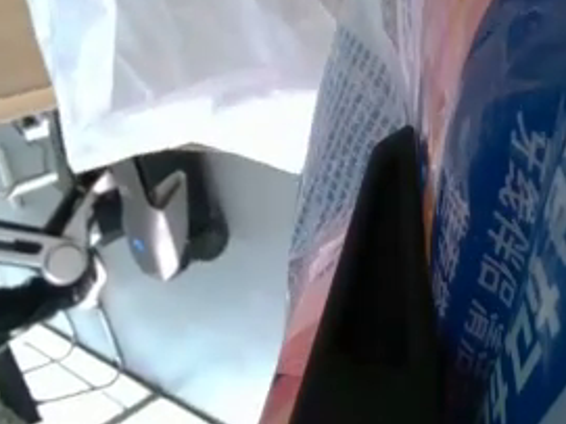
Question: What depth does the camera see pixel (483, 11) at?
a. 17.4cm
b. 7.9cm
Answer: b

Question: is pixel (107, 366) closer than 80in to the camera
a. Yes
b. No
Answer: b

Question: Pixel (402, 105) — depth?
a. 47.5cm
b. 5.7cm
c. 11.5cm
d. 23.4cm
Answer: c

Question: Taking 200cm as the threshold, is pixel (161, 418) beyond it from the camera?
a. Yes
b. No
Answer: a

